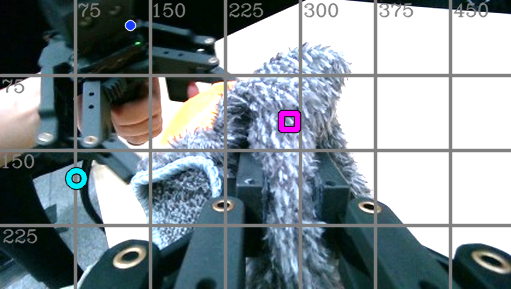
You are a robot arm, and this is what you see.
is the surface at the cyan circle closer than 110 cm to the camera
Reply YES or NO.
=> NO
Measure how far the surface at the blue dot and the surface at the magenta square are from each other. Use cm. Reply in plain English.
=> Straight line: 17.0 cm.
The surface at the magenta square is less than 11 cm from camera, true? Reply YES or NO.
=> YES
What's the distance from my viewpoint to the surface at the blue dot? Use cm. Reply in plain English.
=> About 18.9 cm from the camera.
